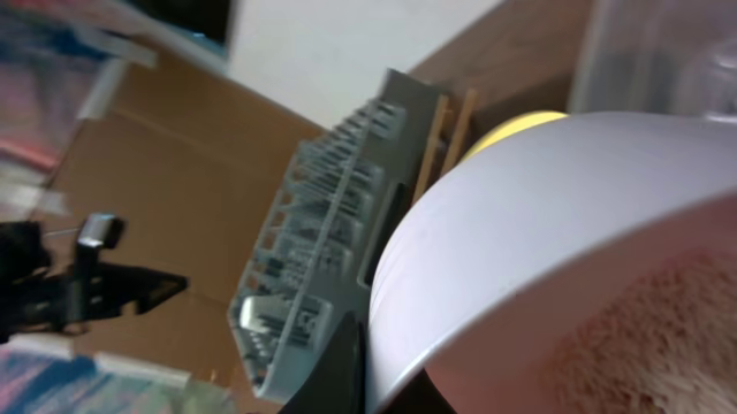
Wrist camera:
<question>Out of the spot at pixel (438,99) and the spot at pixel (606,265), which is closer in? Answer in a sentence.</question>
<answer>Comparing the spot at pixel (438,99) and the spot at pixel (606,265), the smaller distance from the camera belongs to the spot at pixel (606,265).</answer>
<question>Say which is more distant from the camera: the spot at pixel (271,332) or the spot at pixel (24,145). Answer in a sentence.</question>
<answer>Between the spot at pixel (271,332) and the spot at pixel (24,145), the one lying at greater depth is the spot at pixel (24,145).</answer>
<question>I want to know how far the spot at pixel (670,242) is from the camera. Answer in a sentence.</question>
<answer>Relative to the camera, the spot at pixel (670,242) sits at a depth of 10.8 cm.</answer>
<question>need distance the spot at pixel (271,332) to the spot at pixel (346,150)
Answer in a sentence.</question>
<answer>Measured in 3D, the distance from the spot at pixel (271,332) to the spot at pixel (346,150) is 34.8 cm.</answer>
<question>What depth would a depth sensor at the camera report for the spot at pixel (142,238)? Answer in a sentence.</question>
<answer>The spot at pixel (142,238) has a depth from the camera of 96.6 cm.</answer>
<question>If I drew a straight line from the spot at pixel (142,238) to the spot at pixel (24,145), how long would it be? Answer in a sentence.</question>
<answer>The distance separating the spot at pixel (142,238) and the spot at pixel (24,145) is roughly 33.7 cm.</answer>
